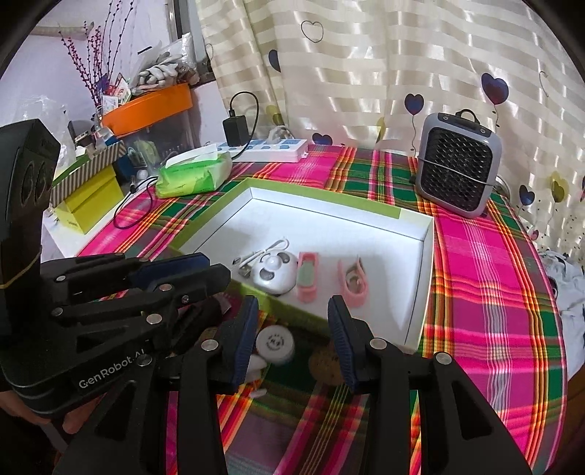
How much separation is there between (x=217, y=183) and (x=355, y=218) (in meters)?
0.23

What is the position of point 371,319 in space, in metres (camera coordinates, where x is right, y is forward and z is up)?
(0.065, 0.170, -0.061)

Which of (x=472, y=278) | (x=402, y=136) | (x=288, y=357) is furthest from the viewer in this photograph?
(x=402, y=136)

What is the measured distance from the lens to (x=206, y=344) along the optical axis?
0.08m

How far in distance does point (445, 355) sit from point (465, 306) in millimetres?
144

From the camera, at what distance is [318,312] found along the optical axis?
0.597ft

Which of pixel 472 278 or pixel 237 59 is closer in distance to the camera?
pixel 472 278

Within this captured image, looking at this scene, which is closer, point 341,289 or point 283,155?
point 341,289

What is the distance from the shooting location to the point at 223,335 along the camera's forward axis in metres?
0.08

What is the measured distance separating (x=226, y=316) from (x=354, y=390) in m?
0.14

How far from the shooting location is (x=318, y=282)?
0.670 ft

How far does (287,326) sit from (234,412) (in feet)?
0.27

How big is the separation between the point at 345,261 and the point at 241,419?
16.9 centimetres

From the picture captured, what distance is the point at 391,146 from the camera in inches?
16.30

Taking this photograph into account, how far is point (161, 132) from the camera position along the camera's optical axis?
1.489 feet

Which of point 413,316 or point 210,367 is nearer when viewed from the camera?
point 210,367

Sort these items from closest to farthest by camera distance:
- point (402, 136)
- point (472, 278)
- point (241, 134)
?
point (472, 278) < point (402, 136) < point (241, 134)

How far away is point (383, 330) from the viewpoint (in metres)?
0.16

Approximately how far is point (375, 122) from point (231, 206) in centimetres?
33.9

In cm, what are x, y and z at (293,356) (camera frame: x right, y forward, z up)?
(0.1, 15.1, -8.1)

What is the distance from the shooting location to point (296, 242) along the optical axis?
0.24 metres

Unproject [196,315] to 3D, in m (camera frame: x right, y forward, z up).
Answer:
(-0.077, 0.164, -0.057)

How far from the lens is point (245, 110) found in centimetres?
46.7
